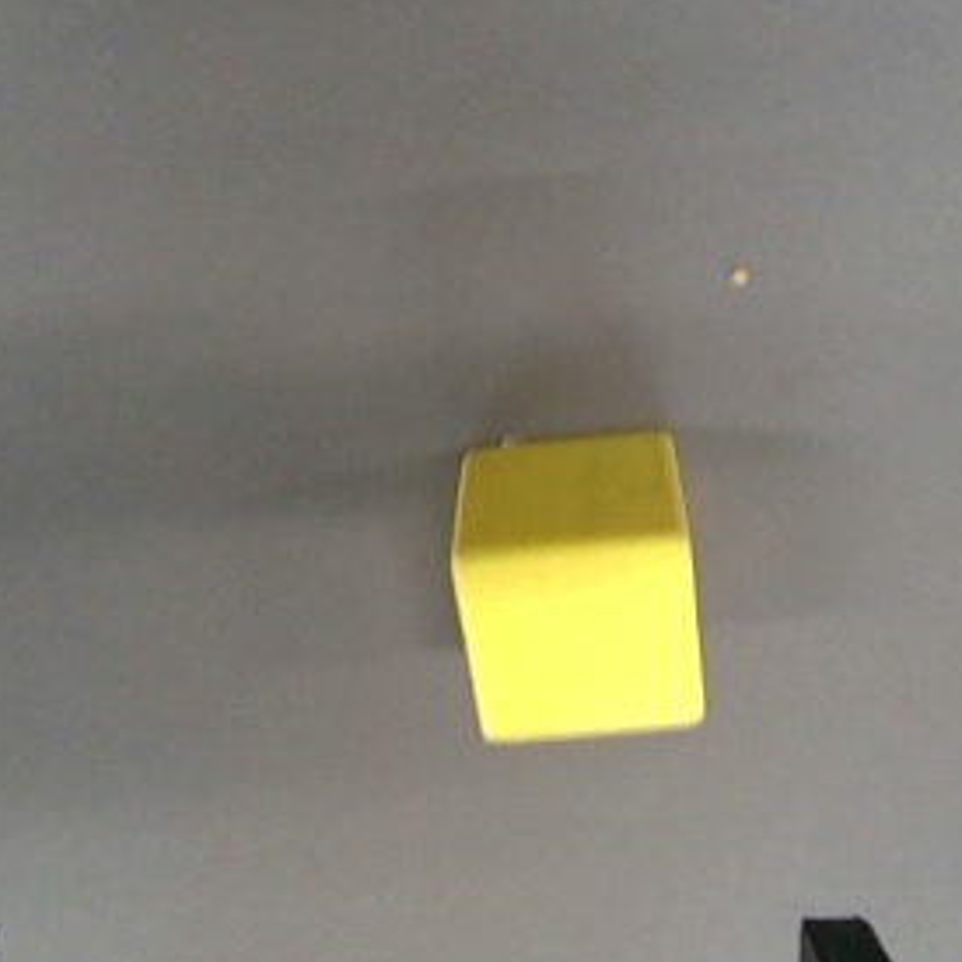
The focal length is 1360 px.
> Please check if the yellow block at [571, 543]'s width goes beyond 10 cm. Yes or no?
no
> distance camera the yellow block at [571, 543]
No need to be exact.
Its depth is about 28 cm.
